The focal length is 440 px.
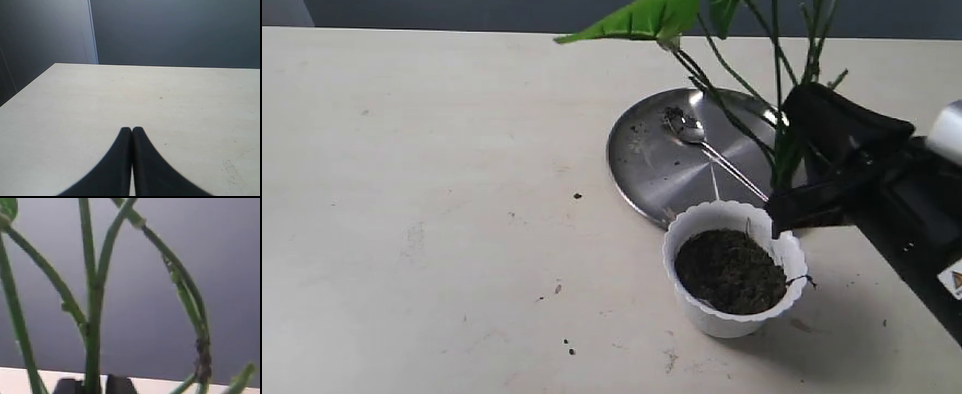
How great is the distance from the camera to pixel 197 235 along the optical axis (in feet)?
2.80

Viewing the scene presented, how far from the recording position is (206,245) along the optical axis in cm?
85.6

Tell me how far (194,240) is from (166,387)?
337mm

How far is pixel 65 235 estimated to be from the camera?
88.3cm

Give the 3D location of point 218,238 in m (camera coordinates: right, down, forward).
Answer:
(0.166, -0.108, 0.846)

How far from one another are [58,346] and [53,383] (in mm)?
287

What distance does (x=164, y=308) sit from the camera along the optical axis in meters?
0.93

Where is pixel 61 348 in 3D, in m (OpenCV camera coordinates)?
(-0.151, 0.116, 0.975)

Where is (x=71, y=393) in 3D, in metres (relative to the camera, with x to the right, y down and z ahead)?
(-0.014, 0.023, 0.102)

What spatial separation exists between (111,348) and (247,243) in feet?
1.23

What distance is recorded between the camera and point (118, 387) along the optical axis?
0.11m

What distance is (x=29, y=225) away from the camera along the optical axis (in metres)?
0.90

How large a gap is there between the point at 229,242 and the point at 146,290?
0.20 m

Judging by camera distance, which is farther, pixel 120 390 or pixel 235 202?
pixel 235 202

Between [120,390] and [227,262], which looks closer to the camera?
[120,390]

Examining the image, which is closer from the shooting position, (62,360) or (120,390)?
(120,390)

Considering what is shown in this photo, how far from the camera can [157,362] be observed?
0.97m

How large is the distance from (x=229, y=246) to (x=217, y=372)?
26.7 cm

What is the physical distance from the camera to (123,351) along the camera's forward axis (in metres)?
0.99

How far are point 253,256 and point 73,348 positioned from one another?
0.42m

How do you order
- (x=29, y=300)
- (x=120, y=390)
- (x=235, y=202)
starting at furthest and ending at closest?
(x=29, y=300) > (x=235, y=202) > (x=120, y=390)

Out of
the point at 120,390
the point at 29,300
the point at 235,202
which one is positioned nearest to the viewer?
the point at 120,390

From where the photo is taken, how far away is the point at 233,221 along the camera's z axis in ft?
2.72
